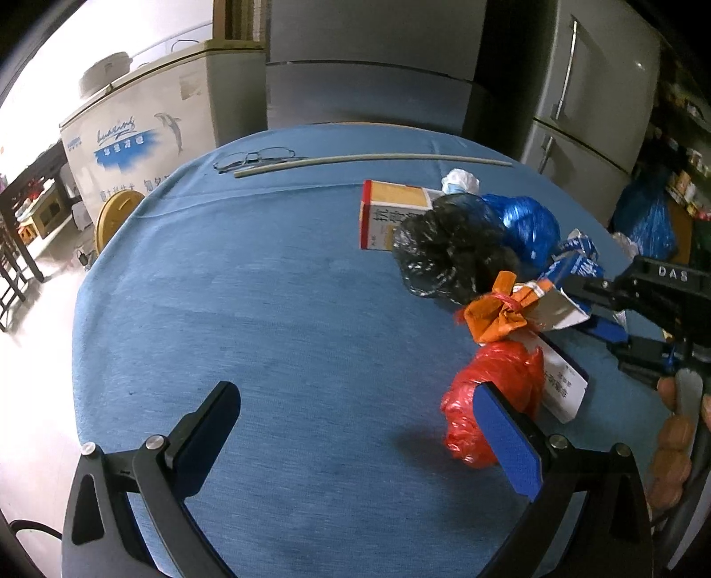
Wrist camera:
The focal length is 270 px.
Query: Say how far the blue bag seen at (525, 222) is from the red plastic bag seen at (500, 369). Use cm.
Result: Roughly 18.3 cm.
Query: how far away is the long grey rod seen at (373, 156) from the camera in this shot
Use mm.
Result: 408 mm from the camera.
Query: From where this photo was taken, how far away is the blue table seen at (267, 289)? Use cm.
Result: About 22.1 cm from the camera.
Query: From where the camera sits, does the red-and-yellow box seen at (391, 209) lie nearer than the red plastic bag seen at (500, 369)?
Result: no
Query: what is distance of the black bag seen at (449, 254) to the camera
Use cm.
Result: That's 19.6 cm.
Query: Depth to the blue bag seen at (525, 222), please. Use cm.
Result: It's 23.3 cm away.
